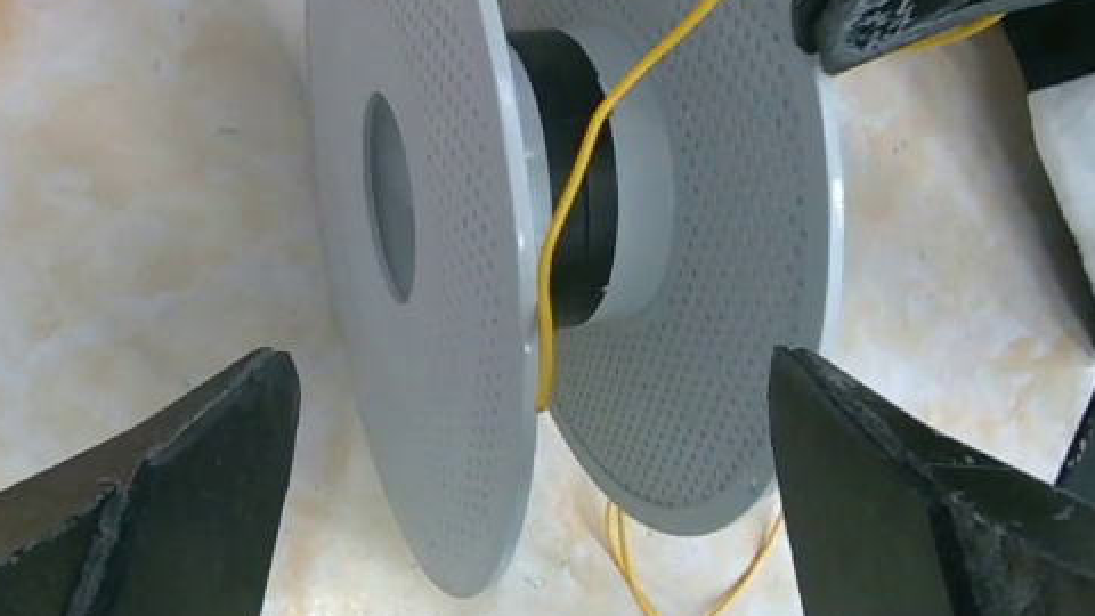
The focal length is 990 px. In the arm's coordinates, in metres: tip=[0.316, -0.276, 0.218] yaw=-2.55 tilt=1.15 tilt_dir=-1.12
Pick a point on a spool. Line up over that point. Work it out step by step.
Spool: at (471, 58)
Going straight down, the gripper lands at: (428, 417)
Gap right in the image ≈ -0.006 m, after correcting for the viewing angle (in raw pixels, the point is right of the landing spot)
Gap up in the image ≈ 0.059 m
Image right, in the arm's axes = (cos(yaw), sin(yaw)) = (cos(-2.55), sin(-2.55)) = (-0.830, -0.558)
Image up, in the arm's axes = (-sin(yaw), cos(yaw)) = (0.558, -0.830)
Move = gap right × image right + gap up × image up = -0.006 × (-0.830, -0.558) + 0.059 × (0.558, -0.830) = (0.038, -0.046) m
Target = tip + move = (0.316, -0.276) + (0.038, -0.046) = (0.354, -0.322) m
Length of the move = √(0.038² + (-0.046)²) = 0.060 m
Lined up before moving (within 0.02 m)? 0.060 ≥ 0.02, so no
